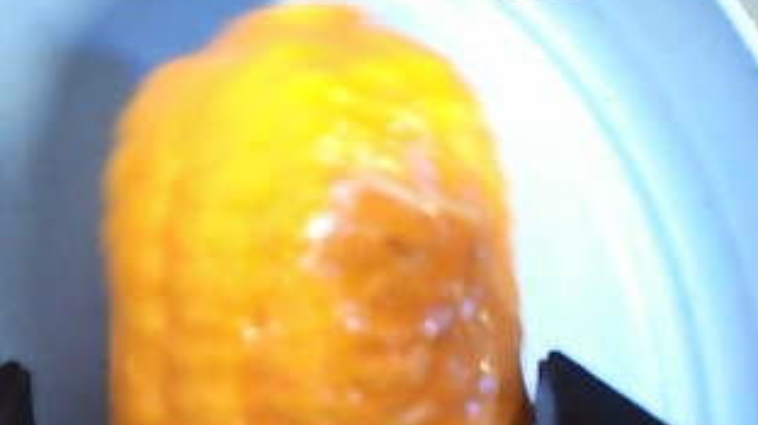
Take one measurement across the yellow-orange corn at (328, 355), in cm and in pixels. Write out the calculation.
Physical size ≈ 4.3 cm
Endpoints: (112, 363), (517, 349)
Size in the image = √((517 - 112)² + (363 - 349)²) = 405 px
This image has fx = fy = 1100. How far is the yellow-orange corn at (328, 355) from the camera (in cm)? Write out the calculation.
Distance = focal length · physical size / size in the image = 1100 · 4.3 / 405 = 11.7 cm
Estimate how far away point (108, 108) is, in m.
0.15
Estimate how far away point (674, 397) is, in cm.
17.0
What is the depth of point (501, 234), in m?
0.12
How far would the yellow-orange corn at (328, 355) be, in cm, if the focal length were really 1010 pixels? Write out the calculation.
Distance = focal length · physical size / size in the image = 1010 · 4.3 / 405 = 10.7 cm
